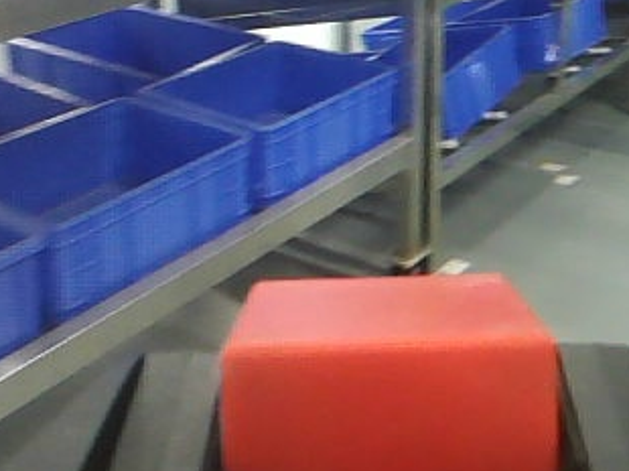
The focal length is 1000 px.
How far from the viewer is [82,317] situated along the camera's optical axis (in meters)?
1.448

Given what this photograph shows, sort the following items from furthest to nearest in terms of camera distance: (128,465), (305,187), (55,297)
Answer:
1. (305,187)
2. (55,297)
3. (128,465)

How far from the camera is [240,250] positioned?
5.432 ft

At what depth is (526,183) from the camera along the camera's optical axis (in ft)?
8.952

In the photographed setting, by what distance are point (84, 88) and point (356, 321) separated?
200.1cm

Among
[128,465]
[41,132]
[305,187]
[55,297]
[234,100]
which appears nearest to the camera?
[128,465]

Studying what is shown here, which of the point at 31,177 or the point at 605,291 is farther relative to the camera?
the point at 605,291

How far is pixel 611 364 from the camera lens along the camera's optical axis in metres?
0.105

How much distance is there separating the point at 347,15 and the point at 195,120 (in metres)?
0.527

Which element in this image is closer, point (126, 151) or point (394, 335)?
point (394, 335)

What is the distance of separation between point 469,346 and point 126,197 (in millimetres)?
1399

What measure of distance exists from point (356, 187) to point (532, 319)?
1.811 m

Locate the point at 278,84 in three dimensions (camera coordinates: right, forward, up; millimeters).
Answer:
(-78, 2171, 329)

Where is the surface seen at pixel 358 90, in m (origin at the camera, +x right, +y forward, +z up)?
(0.082, 1.891, 0.276)

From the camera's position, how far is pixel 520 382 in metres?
0.100

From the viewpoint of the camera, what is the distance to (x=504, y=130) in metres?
2.401

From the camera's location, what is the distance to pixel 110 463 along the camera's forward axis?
0.095 meters

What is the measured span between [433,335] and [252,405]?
0.74 inches

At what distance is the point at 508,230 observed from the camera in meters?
2.493

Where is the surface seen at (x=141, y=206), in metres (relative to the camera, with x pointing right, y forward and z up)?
(-0.254, 1.497, 0.044)

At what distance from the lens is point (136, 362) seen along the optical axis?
11.0 cm

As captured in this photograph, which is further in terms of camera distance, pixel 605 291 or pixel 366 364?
pixel 605 291
